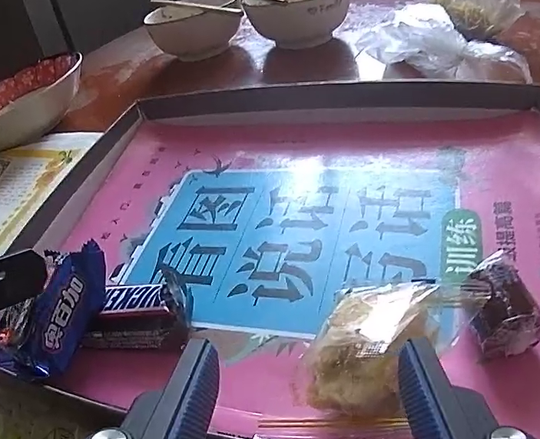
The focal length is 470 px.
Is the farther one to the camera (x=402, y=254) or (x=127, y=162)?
(x=127, y=162)

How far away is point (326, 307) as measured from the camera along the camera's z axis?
199 millimetres

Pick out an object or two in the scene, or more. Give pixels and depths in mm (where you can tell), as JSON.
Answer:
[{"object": "chocolate bar", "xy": [137, 317], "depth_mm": 195}, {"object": "dark wrapped roll", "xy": [506, 313], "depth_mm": 147}, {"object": "clear-wrapped pastry", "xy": [368, 351]}]

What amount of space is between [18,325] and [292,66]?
34.2 cm

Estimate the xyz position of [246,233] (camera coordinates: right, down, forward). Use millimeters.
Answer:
(-13, 7, 248)

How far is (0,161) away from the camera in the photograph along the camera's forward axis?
1.383 feet

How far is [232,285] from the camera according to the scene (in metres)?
0.22

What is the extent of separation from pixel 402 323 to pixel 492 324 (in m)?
0.04

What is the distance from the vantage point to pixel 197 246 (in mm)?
250

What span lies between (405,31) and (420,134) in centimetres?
11.2

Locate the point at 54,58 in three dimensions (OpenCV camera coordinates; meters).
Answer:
(-0.266, -0.195, 0.510)

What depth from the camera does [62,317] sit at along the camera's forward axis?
0.18 meters

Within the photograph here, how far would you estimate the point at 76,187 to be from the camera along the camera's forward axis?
28.9 centimetres

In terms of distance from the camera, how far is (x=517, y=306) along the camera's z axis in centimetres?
14.7

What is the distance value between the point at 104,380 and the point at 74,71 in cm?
35.0

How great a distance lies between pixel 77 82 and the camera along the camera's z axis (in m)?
0.46

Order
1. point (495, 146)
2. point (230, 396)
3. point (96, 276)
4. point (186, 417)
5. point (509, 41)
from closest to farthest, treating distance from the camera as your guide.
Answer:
point (186, 417), point (230, 396), point (96, 276), point (495, 146), point (509, 41)

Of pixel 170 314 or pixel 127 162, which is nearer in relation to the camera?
pixel 170 314
